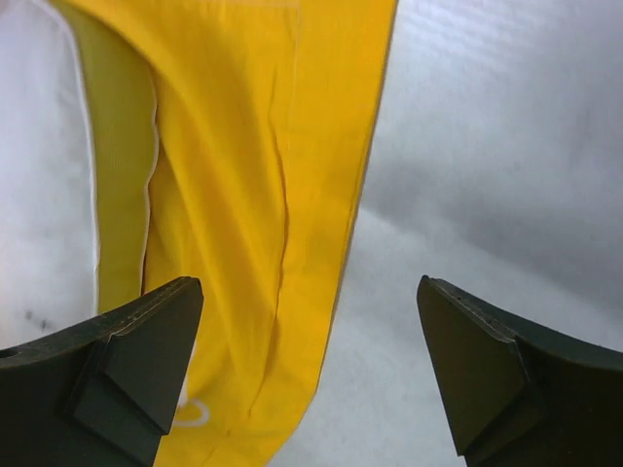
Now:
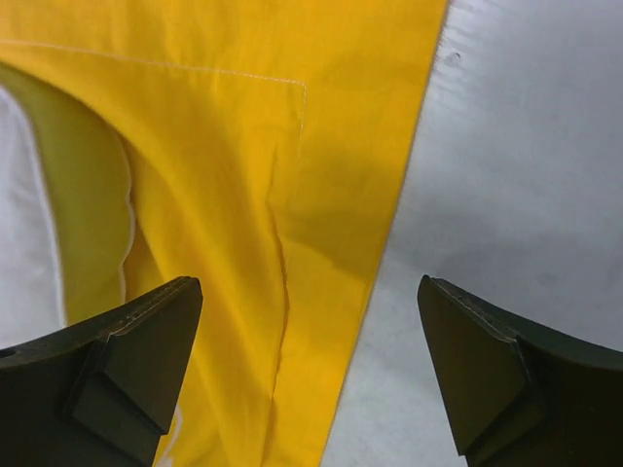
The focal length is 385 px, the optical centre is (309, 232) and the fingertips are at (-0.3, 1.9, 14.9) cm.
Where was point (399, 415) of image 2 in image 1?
[390, 325]
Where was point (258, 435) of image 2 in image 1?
[262, 350]
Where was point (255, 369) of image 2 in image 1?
[260, 284]
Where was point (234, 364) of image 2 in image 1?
[241, 280]
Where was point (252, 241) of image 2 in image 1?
[257, 156]
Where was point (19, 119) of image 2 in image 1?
[67, 36]
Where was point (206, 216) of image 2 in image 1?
[218, 132]
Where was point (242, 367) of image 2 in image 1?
[249, 283]
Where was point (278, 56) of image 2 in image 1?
out of view
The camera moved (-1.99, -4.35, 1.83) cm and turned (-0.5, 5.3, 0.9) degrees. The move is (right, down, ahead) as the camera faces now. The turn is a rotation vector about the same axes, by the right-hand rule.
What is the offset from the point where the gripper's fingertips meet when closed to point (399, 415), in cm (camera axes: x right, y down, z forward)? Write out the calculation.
Same point in image 1: (390, 325)
Lens distortion: small
Corrected for the turn = (390, 325) rotated by (0.5, -5.3, -0.9) degrees = (355, 319)
Shift in y = 319 − 415 = -96 px
Pixels from centre = 319 − 232 = 87 px
Depth = (focal length × move down − pixels from centre × move ahead) ÷ shift = (385 × (-4.35) − 87 × 1.83) ÷ (-96) = (-1674.75 − 159.21) ÷ (-96) = -1833.96 ÷ (-96) = 19.1 cm
Right of the camera = (x − centre x) × depth ÷ focal length = (399 − 309) × 19.1 ÷ 385 = 4.5 cm
Down from the camera = (y − centre y) × depth ÷ focal length = (415 − 232) × 19.1 ÷ 385 = 9.1 cm
Offset = (right, down, depth) − fingertips = (4.5, 9.1, 19.1) − (-0.3, 1.9, 14.9) = (4.8, 7.2, 4.2) cm
Between the fingers? no
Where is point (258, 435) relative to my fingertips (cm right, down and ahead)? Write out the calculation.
Same point in image 1: (262, 350)
Lens distortion: small
Corrected for the turn = (262, 350) rotated by (0.5, -5.3, -0.9) degrees = (227, 349)
Shift in y = 349 − 435 = -86 px
Pixels from centre = 349 − 232 = 117 px
Depth = (focal length × move down − pixels from centre × move ahead) ÷ shift = (385 × (-4.35) − 117 × 1.83) ÷ (-86) = (-1674.75 − 214.11) ÷ (-86) = -1888.86 ÷ (-86) = 22.0 cm
Right of the camera ≈ -2.9 cm
Down from the camera ≈ 11.8 cm
Offset = (right, down, depth) − fingertips = (-2.9, 11.8, 22.0) − (-0.3, 1.9, 14.9) = (-2.6, 9.9, 7.1) cm
Between the fingers? no
